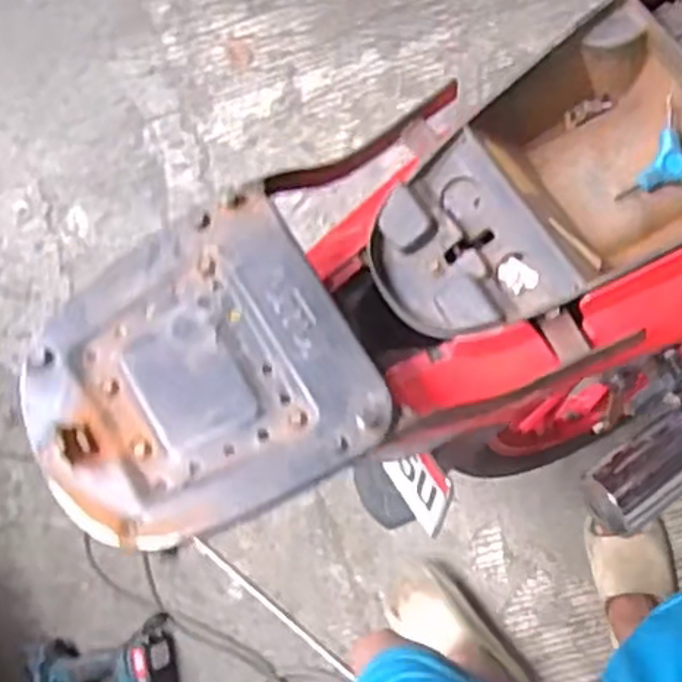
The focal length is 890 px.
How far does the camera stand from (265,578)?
4.973 ft

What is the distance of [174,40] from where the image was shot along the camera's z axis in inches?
66.56

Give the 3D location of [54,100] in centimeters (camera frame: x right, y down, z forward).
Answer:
(-46.7, -39.9, 169.0)

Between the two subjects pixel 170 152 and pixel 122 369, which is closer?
pixel 122 369

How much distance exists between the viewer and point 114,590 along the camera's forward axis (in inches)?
62.90

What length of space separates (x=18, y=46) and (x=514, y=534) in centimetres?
125.6

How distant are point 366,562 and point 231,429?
2.769 ft

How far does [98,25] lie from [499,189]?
4.166ft

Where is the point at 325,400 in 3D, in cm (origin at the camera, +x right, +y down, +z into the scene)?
(-0.8, 4.3, 64.0)

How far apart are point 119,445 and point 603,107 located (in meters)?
0.527

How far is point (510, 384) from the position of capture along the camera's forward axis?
0.696 metres

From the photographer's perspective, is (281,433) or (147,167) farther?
(147,167)

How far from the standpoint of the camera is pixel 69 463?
65.5cm

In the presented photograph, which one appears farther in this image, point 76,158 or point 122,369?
point 76,158

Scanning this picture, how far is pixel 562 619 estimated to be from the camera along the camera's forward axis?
133.7 centimetres

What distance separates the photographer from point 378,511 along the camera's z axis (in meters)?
1.114

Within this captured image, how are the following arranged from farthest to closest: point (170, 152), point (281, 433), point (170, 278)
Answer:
point (170, 152) > point (170, 278) > point (281, 433)

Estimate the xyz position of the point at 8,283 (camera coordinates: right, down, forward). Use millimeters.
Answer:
(-569, -92, 1738)

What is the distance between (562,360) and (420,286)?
0.131m

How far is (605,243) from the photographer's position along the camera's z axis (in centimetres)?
73.7

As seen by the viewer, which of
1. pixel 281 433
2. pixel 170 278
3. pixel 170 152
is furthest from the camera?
pixel 170 152

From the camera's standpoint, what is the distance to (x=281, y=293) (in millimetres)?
676

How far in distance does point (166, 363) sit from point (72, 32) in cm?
130.5
